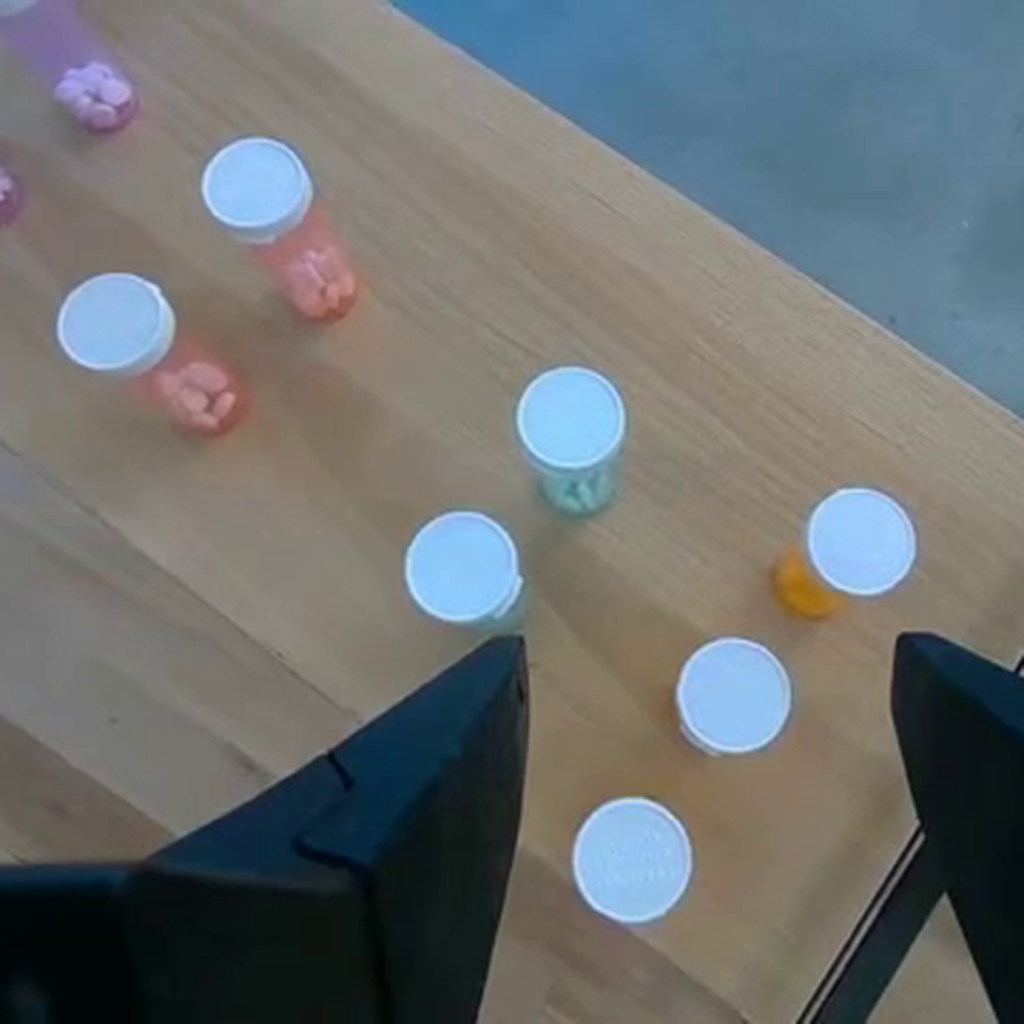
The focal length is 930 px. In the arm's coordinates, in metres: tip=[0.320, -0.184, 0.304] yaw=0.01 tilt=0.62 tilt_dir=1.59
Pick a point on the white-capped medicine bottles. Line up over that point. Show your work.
White-capped medicine bottles: pixel (570, 422)
Going straight down, the gripper lands at: (689, 713)
Gap right in the picture ≈ -0.027 m
Gap up in the picture ≈ 0.069 m
Picture right, in the arm's axes = (cos(yaw), sin(yaw)) = (cos(0.01), sin(0.01)) = (1.000, 0.010)
Picture up, in the arm's axes = (-sin(yaw), cos(yaw)) = (-0.010, 1.000)
Move = gap right * picture right + gap up * picture up = -0.027 * (1.000, 0.010) + 0.069 * (-0.010, 1.000) = (-0.028, 0.069) m
Goal = tip + move = (0.320, -0.184) + (-0.028, 0.069) = (0.292, -0.115) m
Length of the move = sqrt((-0.028)^2 + 0.069^2) = 0.074 m
Lined up to begin with (within 0.02 m)? 0.074 >= 0.02, so no
